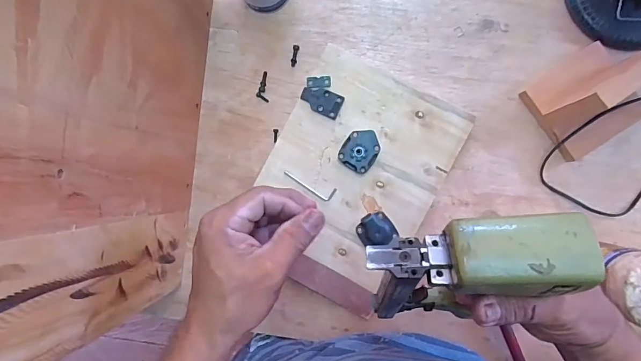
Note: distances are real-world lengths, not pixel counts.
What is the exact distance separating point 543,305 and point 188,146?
0.406 metres

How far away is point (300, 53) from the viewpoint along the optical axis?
0.496 m

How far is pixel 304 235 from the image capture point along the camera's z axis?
0.980 feet

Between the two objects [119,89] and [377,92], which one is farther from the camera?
[377,92]

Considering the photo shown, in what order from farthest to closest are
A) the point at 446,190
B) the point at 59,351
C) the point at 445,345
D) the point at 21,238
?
the point at 446,190 → the point at 445,345 → the point at 59,351 → the point at 21,238

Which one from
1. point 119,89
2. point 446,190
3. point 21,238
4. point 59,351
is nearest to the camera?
point 21,238

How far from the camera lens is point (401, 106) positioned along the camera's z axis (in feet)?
1.583

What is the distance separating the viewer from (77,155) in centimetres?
29.0

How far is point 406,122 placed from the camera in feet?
1.582

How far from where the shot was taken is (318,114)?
0.488 m

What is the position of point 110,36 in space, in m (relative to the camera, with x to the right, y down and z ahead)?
(-0.169, -0.116, 0.312)

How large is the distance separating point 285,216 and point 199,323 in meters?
0.098

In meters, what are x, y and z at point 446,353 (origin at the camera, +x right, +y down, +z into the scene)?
(0.141, 0.193, 0.433)

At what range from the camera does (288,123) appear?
0.494 m

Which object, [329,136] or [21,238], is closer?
[21,238]

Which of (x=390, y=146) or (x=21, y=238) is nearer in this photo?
(x=21, y=238)

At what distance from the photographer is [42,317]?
272 mm

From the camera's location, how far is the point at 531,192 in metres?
0.475

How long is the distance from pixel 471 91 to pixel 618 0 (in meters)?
0.191

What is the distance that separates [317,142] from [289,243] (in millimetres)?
219

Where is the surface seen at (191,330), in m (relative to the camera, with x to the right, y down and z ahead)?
(-0.090, 0.105, 0.271)

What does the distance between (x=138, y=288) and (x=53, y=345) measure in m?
0.119
